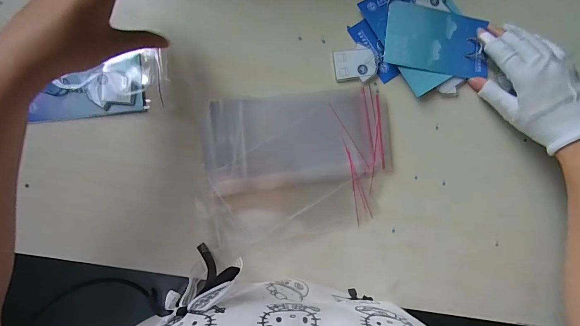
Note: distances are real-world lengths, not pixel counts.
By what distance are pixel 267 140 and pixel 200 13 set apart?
183 millimetres

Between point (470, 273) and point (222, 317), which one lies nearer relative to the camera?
point (222, 317)

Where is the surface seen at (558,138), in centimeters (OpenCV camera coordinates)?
(27.9, -2.5, 31.9)

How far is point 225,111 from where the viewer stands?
0.347m

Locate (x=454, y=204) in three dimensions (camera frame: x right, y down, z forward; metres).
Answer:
(0.199, 0.051, 0.371)

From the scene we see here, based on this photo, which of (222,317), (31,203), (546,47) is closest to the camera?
(222,317)

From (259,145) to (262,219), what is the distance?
0.086 m

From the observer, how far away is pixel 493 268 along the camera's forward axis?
36.7 cm

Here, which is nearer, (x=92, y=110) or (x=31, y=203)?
(x=31, y=203)

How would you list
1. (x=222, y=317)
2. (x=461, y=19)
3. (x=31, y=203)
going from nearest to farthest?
1. (x=222, y=317)
2. (x=31, y=203)
3. (x=461, y=19)

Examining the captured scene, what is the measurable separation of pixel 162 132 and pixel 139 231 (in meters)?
0.115

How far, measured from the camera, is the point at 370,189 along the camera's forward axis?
0.362 meters

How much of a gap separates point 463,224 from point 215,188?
0.970 feet

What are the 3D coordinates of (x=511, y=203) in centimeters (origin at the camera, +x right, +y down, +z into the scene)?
(27.1, 4.9, 37.7)

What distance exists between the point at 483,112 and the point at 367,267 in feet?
0.785

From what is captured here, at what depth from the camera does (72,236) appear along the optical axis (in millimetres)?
325

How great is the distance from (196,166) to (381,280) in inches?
9.89

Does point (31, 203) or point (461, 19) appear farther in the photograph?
point (461, 19)

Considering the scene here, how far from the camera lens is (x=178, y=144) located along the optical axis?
1.168 ft

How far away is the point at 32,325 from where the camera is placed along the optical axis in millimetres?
376

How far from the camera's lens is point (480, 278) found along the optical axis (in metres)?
0.364

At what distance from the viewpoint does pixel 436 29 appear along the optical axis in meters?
0.381

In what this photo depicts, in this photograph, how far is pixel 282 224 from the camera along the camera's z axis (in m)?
0.355
